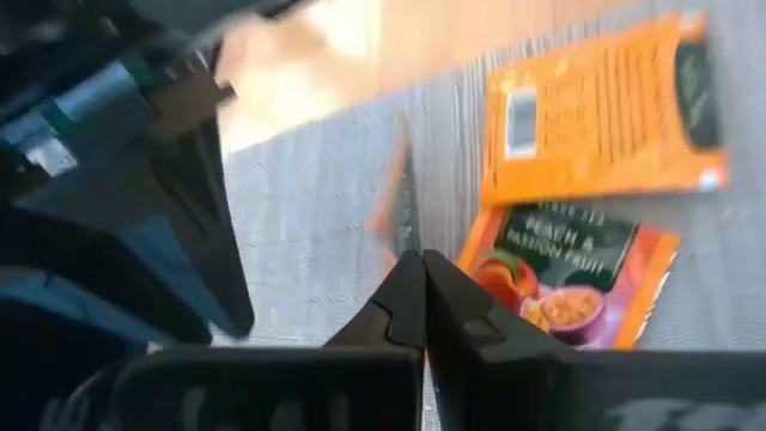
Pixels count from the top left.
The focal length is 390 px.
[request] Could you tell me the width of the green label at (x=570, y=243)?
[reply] ~40 mm
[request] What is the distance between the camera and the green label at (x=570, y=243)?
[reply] ~130 mm
